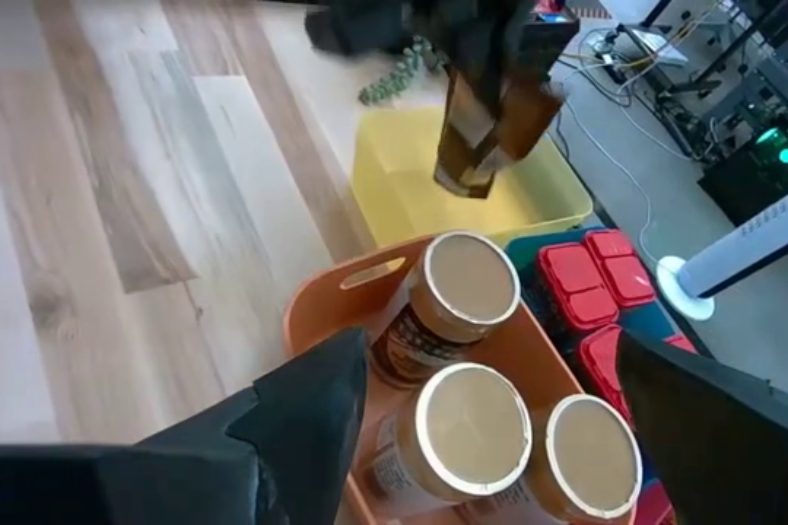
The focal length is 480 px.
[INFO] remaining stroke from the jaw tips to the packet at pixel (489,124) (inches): 9.3
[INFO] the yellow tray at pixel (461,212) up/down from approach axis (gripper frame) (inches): down 2.1
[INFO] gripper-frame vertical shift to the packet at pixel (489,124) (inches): up 1.3
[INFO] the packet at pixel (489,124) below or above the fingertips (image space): above
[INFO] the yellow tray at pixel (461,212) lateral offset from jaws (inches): left 0.1
